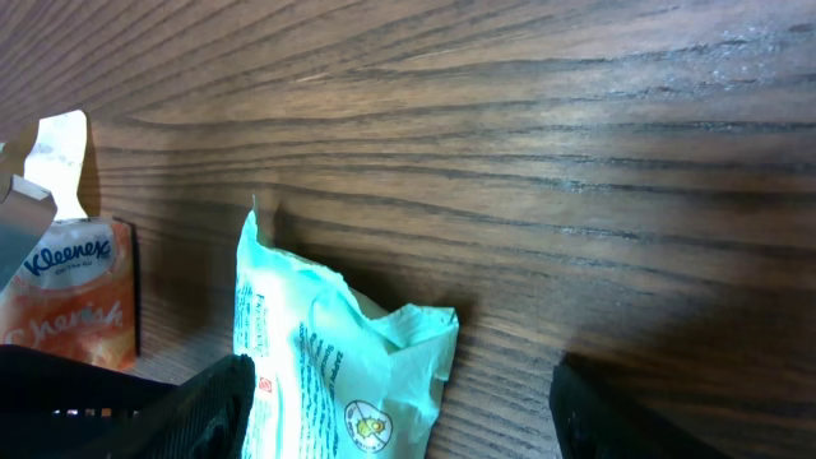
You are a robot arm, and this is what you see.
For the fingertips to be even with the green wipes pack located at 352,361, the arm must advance 11 millimeters.
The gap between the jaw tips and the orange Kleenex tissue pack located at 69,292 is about 166 millimeters.
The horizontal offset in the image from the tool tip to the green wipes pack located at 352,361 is 13 millimeters left.
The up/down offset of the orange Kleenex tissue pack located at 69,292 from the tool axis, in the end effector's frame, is 27 millimeters down.
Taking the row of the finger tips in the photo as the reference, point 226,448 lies below it.
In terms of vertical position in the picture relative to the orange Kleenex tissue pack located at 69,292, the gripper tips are further down.
